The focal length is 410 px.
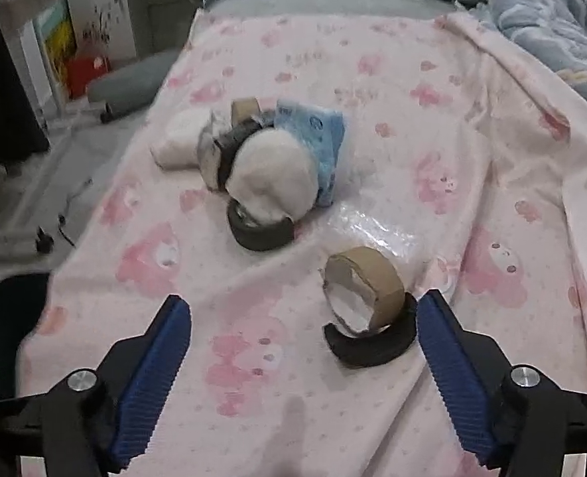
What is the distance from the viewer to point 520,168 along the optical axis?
32.8 centimetres

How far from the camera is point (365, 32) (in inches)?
23.97

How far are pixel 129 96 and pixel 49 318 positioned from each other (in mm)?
1316

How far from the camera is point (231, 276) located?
0.255 metres

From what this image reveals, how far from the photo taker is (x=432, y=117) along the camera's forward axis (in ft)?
1.301

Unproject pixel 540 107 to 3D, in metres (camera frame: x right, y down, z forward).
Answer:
(0.236, -0.119, 0.322)

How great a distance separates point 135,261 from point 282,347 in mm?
120

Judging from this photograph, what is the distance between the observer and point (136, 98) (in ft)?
4.467

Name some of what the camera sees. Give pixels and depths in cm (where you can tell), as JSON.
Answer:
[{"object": "black ring", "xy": [371, 340]}, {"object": "blue tissue pack", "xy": [314, 135], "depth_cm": 28.0}, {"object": "pink blanket", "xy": [470, 115], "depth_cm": 37.8}, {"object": "brown tape roll", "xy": [364, 290], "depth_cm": 20.5}, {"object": "white wad", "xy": [271, 178], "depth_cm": 26.8}]

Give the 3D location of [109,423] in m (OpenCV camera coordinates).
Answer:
(-0.035, 0.037, 0.067)

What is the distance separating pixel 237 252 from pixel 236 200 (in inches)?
1.48

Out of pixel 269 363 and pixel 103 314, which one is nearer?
pixel 269 363

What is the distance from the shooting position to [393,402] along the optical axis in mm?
176

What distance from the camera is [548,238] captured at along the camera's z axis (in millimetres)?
262

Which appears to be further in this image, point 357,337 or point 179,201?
point 179,201

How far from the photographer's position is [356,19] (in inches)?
26.26

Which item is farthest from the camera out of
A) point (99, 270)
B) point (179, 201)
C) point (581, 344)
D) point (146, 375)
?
point (179, 201)

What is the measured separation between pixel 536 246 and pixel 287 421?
0.208 meters
